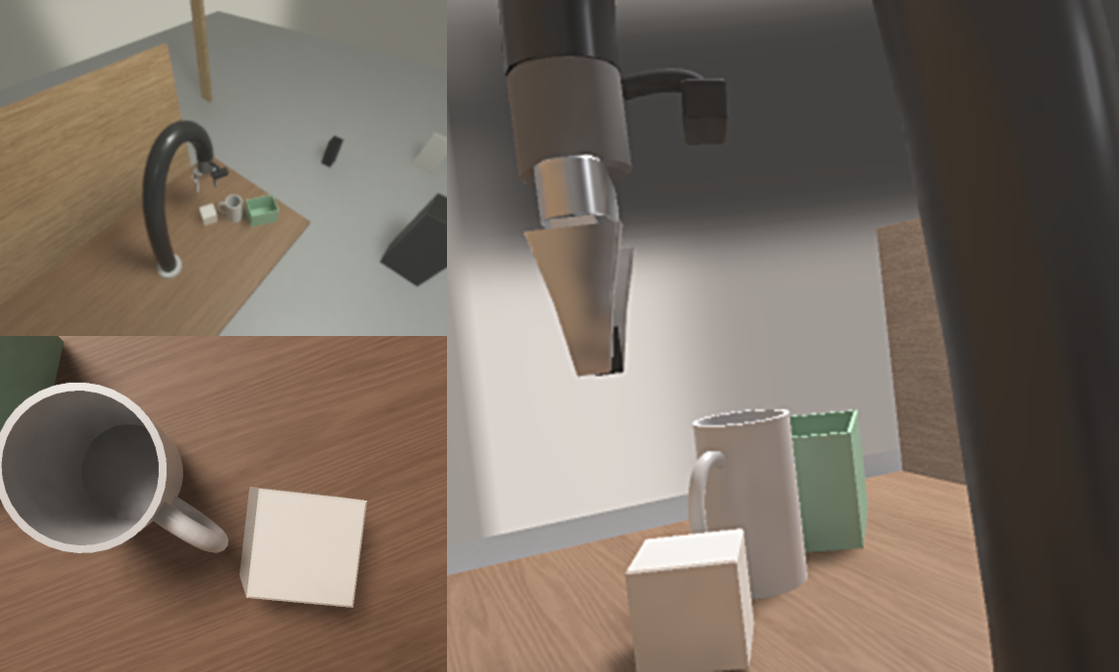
Q1. Which sits closer to the camera, the cube at (302, 546) or the spot at pixel (37, 630), in this frame?
A1. the cube at (302, 546)

Q2. If you measured straight from the mug at (93, 472) to the cube at (302, 546) with a ruler, what would you get? Measure in m. Round it.
A2. around 0.14 meters

Q3. Let me know the depth of the mug at (93, 472). Measure in m. Round it.
A3. around 0.28 meters

Q4. The spot at pixel (57, 414) or the spot at pixel (241, 452), which one's closer?
A4. the spot at pixel (57, 414)

Q5. How far does the spot at pixel (182, 563) lie from the point of view of this shot? Measure in m. Round it.
A5. around 0.29 meters

Q6. What depth would a depth sensor at the camera report for the spot at pixel (236, 583)? Measure in m. Round it.
A6. around 0.30 meters

Q7. How much distance separates the camera from the spot at pixel (240, 404)? Measure in m. Round it.
A7. around 0.29 meters

Q8. How far does the spot at pixel (37, 630) sit from the spot at pixel (182, 563)? Measure in m. Round it.
A8. around 0.10 meters

